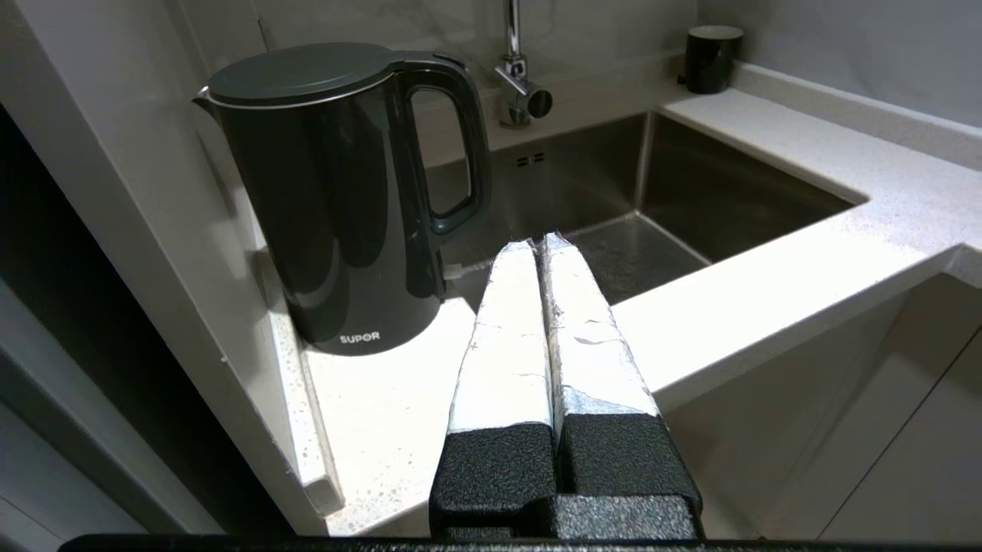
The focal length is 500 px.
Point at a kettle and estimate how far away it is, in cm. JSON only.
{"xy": [308, 106], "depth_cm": 29.8}
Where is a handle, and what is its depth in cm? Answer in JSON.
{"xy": [434, 71], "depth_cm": 34.2}
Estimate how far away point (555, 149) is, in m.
0.813
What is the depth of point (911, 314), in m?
0.590
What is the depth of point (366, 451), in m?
0.359
